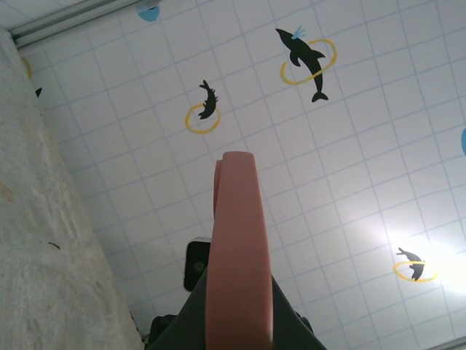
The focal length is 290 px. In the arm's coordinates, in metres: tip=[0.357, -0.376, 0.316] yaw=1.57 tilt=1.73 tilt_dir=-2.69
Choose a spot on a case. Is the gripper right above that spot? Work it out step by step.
Case: at (239, 255)
Going straight down, the gripper lands: left of the picture
Offset right in the picture ≈ -0.011 m (measured in the arm's xy plane; from this camera angle, the point appears right of the landing spot)
Offset up in the picture ≈ -0.020 m
Picture right, in the arm's axes = (cos(yaw), sin(yaw)) = (cos(1.57), sin(1.57)) = (0.001, 1.000)
Picture up, in the arm's axes = (-sin(yaw), cos(yaw)) = (-1.000, 0.001)
Move = offset right * picture right + offset up * picture up = -0.011 * (0.001, 1.000) + (-0.020) * (-1.000, 0.001) = (0.020, -0.011) m
New position = tip + move = (0.357, -0.376) + (0.020, -0.011) = (0.377, -0.387) m
Distance to move = sqrt(0.020^2 + (-0.011)^2) = 0.023 m
Lined up (within 0.02 m)? 0.023 >= 0.02, so no
